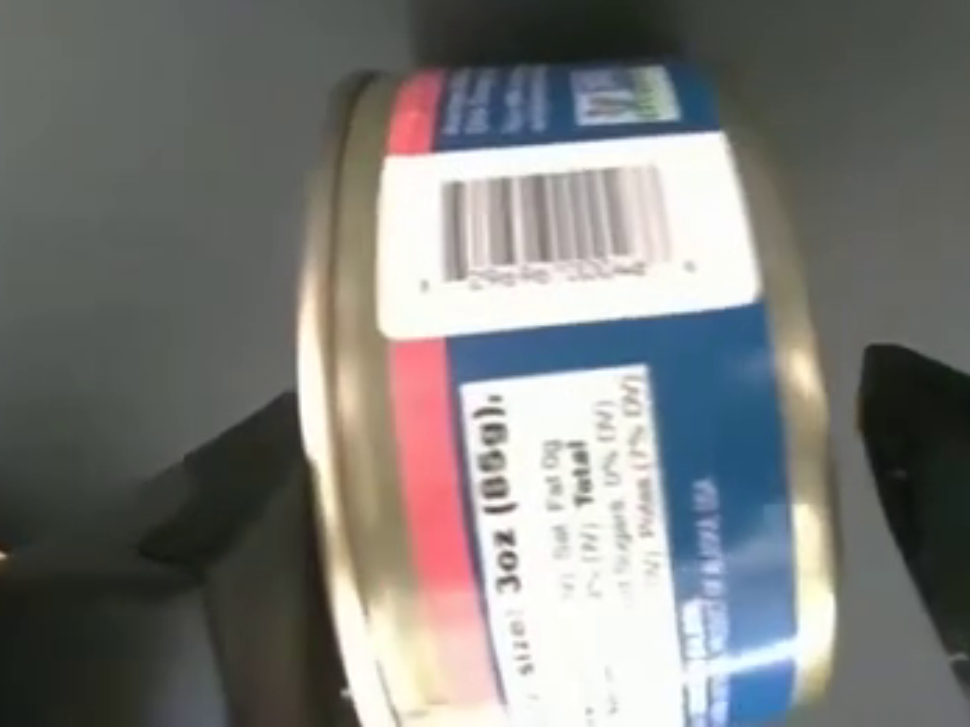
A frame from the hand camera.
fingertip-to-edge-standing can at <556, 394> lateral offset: left by 0.9 centimeters
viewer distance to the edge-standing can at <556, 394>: 7.9 centimeters
